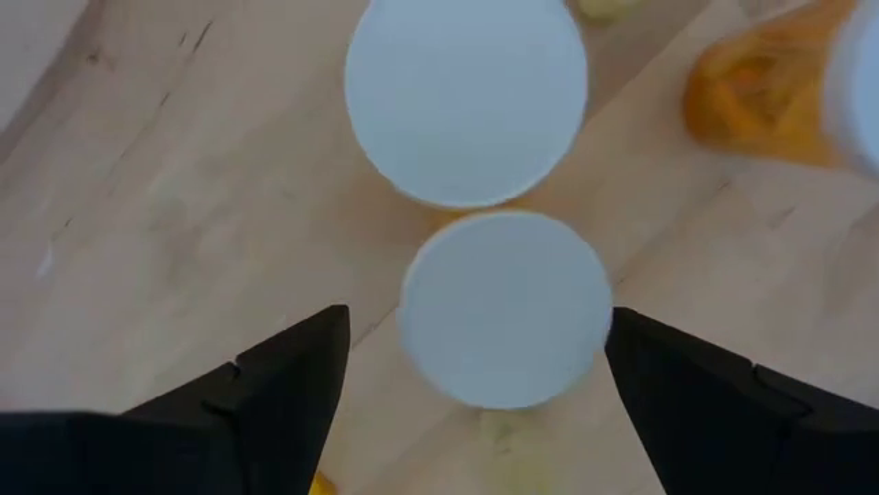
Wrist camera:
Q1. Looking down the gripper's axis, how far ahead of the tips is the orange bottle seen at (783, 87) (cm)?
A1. 1.4 cm.

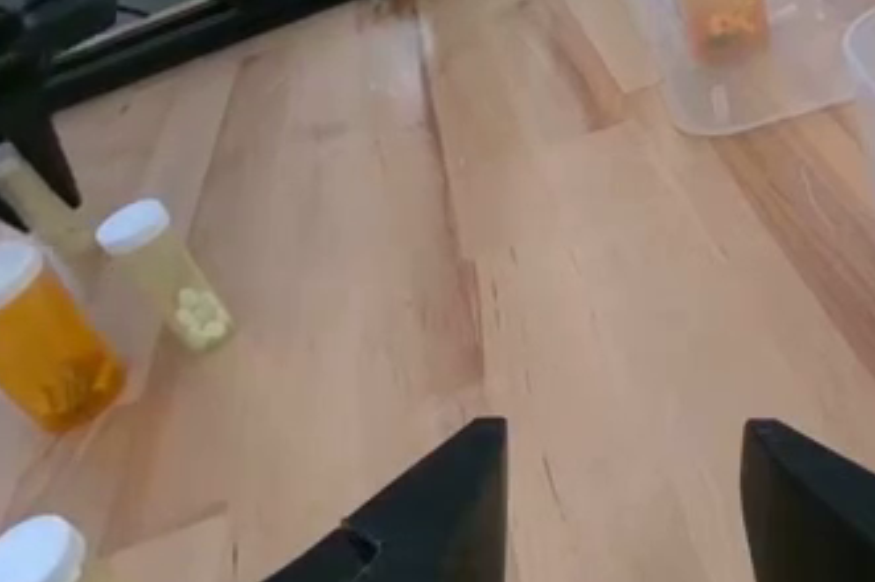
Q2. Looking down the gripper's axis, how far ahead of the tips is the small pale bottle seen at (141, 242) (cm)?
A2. 21.2 cm.

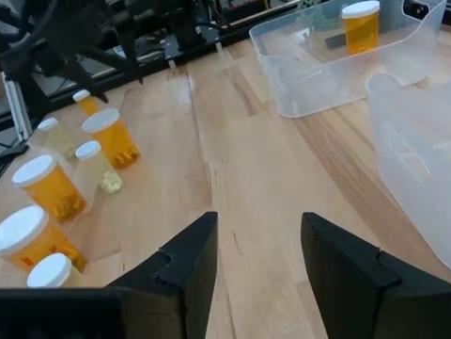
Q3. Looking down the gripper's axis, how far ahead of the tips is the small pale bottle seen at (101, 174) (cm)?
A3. 22.5 cm.

